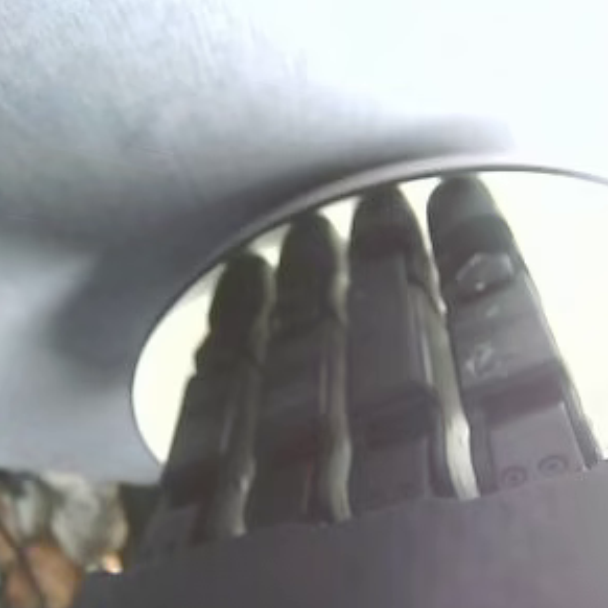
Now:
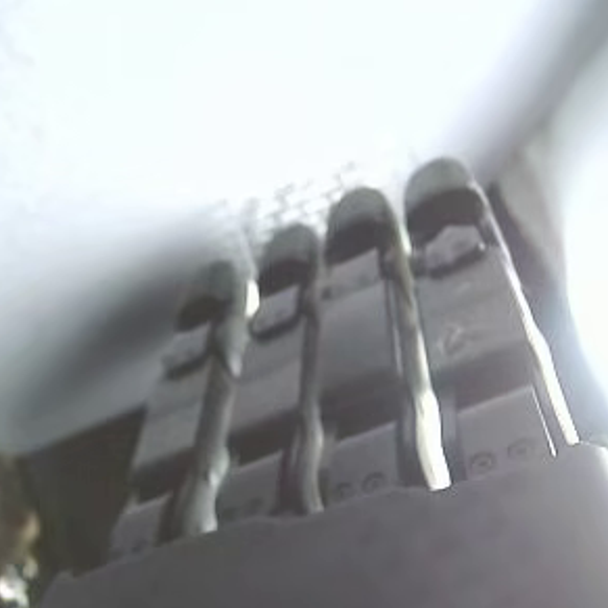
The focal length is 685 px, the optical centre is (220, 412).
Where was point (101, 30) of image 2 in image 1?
[511, 148]
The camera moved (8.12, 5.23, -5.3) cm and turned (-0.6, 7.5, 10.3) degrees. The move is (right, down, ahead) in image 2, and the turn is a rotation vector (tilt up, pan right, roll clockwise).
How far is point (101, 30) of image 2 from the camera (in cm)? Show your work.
Same point in image 1: (511, 148)
Lens distortion: small
Corrected for the turn = (511, 148) rotated by (0.6, -7.5, -10.3) degrees = (362, 112)
Parallax in x = 362 - 101 = 261 px
Pixels from centre = 362 - 220 = 142 px
Depth = (focal length × move right - pixels from centre × move ahead) / parallax = (685 × 8.12 - 142 × (-5.3)) / 261 = (5562.2 - (-752.6)) / 261 = 6314.8 / 261 = 24.2 cm
